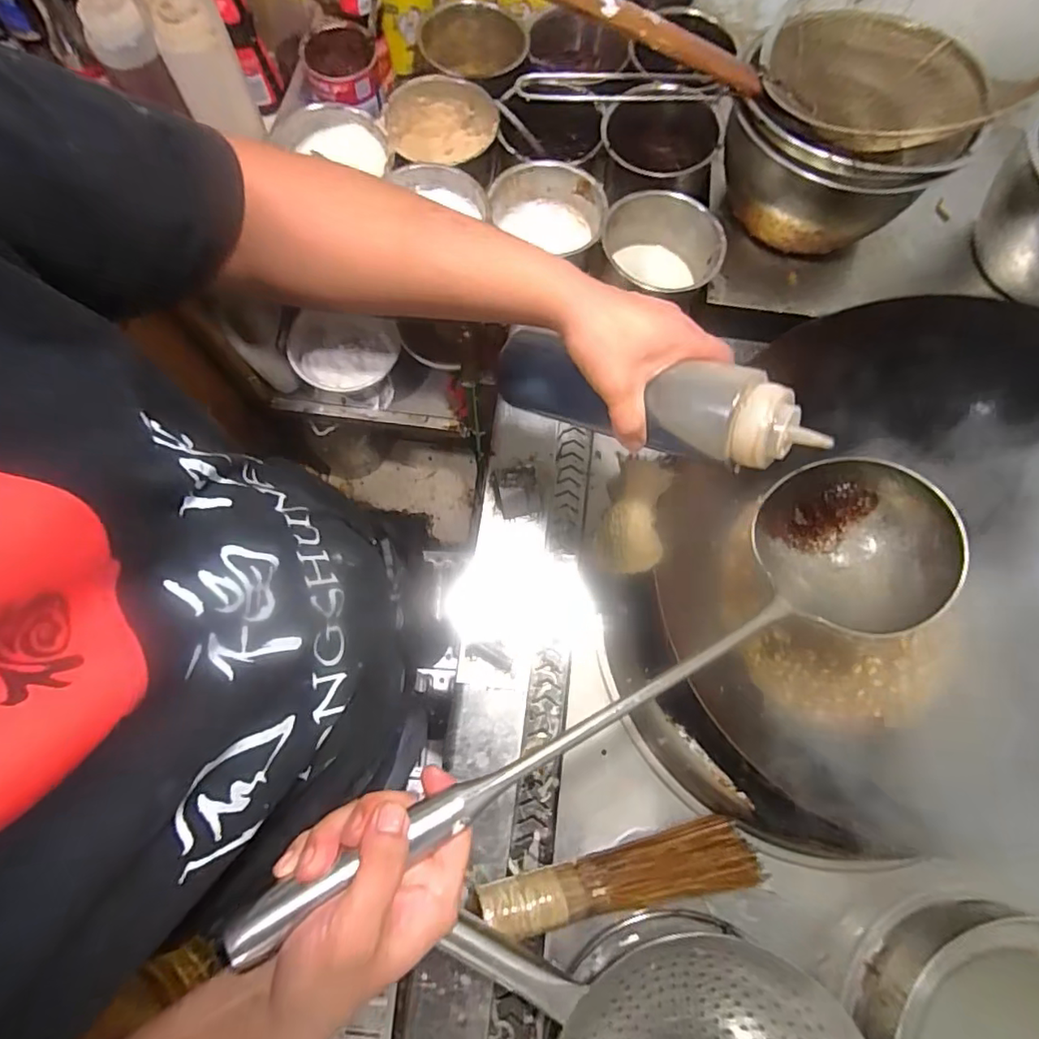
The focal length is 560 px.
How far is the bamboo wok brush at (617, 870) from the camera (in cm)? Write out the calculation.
Edges: (472, 910), (750, 846)
Physical size across the line of sight ~ 28.2 cm
Size in pixels = sqrt((750 - 472)**2 + (910 - 846)**2) = 285 px
Distance = focal length * physical size / size in pixels = 560 * 28.2 / 285 = 55.4 cm
